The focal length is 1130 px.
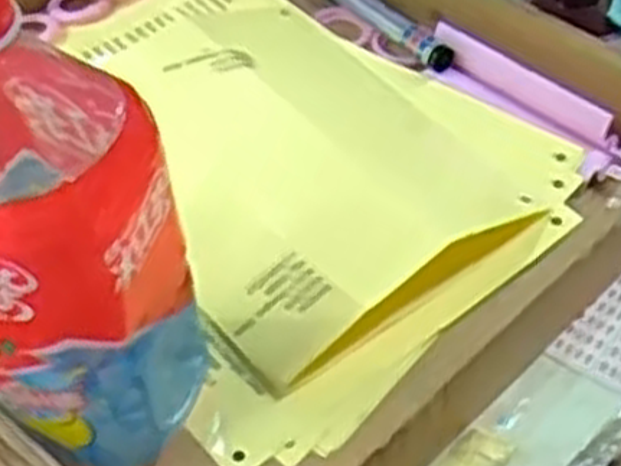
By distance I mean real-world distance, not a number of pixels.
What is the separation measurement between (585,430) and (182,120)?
24.1 centimetres

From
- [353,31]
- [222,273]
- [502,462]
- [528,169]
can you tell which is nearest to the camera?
[502,462]

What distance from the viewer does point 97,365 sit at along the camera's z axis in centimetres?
39.4

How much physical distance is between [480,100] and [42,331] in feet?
0.98

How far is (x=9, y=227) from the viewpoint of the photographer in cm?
34.6

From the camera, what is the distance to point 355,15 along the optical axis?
0.64 meters

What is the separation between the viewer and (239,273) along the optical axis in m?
0.51

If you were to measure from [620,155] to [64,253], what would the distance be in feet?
1.04

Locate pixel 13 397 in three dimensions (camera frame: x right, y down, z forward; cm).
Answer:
(-11.0, 6.1, 42.3)

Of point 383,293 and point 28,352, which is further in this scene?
point 383,293

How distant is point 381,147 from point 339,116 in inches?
1.17

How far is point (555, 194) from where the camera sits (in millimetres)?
551

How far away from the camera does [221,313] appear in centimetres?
50.6

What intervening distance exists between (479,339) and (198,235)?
14.7 cm

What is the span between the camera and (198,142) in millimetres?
549

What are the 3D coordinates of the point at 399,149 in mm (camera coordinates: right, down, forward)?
(44, -41, 557)

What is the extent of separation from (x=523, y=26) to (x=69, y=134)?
0.896 ft

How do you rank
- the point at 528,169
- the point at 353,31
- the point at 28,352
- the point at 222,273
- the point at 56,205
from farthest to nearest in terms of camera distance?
the point at 353,31
the point at 528,169
the point at 222,273
the point at 28,352
the point at 56,205

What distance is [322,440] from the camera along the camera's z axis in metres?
0.47

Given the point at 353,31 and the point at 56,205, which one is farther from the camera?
the point at 353,31

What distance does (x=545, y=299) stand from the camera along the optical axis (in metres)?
0.47

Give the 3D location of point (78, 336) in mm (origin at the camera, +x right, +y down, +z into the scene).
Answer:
(-77, 34, 378)

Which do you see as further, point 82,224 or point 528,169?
point 528,169
